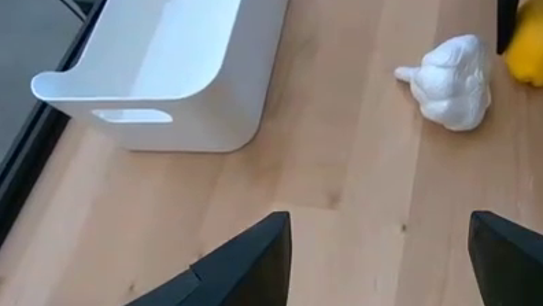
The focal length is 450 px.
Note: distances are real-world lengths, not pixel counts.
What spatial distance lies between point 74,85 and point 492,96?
0.302 meters

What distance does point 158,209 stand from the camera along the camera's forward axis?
1.120 ft

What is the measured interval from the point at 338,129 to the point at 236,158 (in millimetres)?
79

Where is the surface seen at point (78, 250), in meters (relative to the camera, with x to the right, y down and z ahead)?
(-0.138, 0.072, 0.347)

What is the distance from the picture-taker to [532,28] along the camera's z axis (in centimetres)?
26.5

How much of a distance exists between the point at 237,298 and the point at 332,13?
0.345 meters

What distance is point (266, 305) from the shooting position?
85mm

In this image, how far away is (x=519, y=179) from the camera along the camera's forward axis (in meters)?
0.261

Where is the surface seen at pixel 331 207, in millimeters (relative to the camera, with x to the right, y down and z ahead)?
(41, 37, 295)

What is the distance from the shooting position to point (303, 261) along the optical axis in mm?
284

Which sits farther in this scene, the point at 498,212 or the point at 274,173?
the point at 274,173

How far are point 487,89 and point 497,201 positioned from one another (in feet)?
0.237

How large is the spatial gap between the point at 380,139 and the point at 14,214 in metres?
0.292

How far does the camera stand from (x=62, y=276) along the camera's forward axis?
341 mm

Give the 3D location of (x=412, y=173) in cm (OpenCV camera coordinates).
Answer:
(9.4, 1.4, 28.7)

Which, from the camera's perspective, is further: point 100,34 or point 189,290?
point 100,34

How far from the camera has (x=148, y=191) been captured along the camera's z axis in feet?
1.154

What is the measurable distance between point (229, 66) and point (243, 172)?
0.269ft

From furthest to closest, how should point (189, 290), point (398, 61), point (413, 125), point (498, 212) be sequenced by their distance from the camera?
point (398, 61) → point (413, 125) → point (498, 212) → point (189, 290)

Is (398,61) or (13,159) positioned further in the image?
(13,159)

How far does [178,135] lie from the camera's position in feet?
1.067

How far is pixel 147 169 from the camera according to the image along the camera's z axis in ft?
1.190

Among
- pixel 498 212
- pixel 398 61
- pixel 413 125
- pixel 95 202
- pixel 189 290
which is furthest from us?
pixel 95 202
